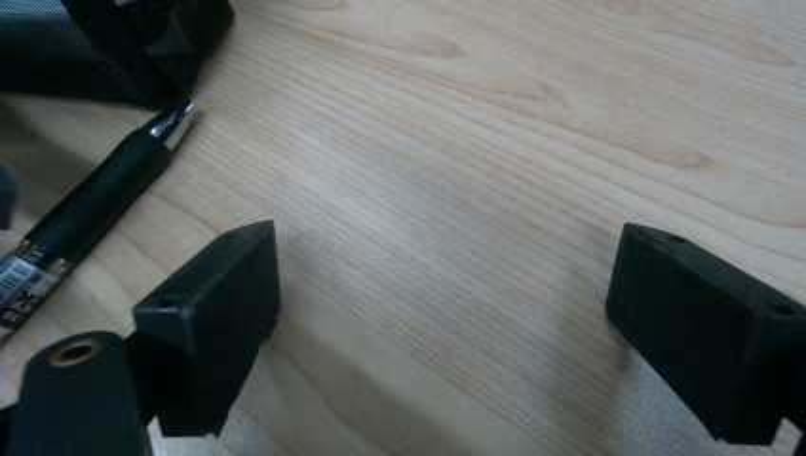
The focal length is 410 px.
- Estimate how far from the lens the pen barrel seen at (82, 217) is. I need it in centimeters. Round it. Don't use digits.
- Ten centimetres.
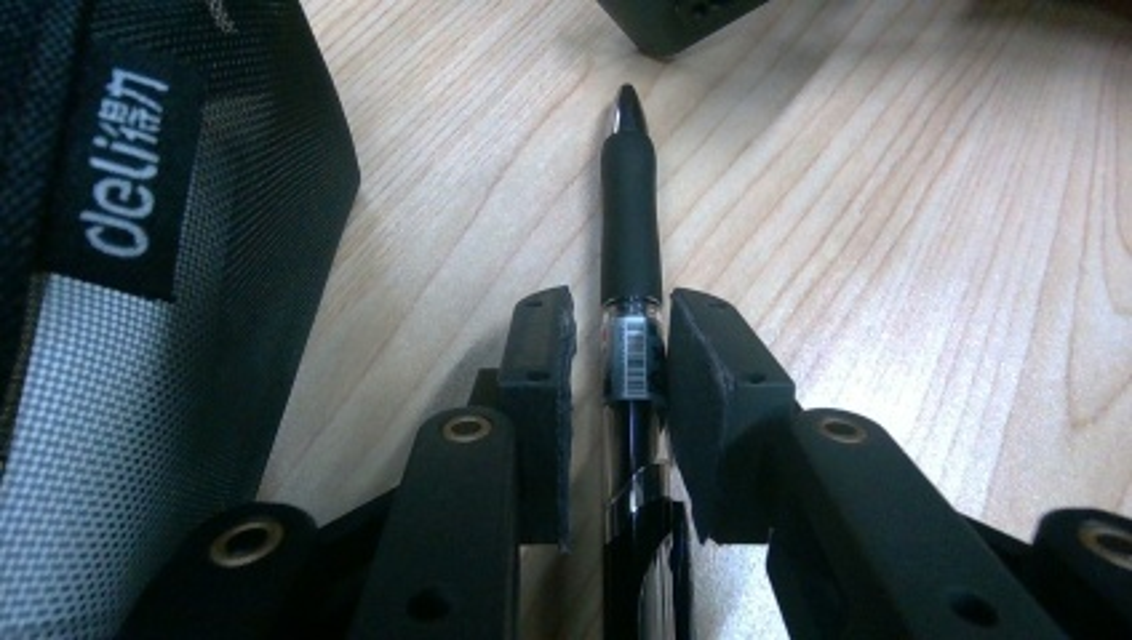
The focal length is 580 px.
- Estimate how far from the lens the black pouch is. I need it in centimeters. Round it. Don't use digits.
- Six centimetres.
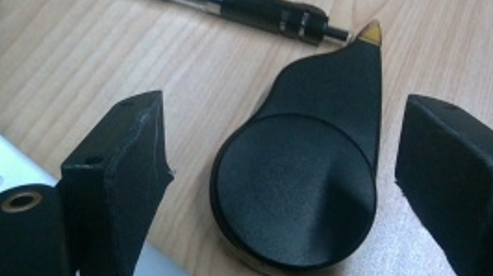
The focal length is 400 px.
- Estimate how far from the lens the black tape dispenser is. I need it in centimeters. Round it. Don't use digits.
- Twelve centimetres.
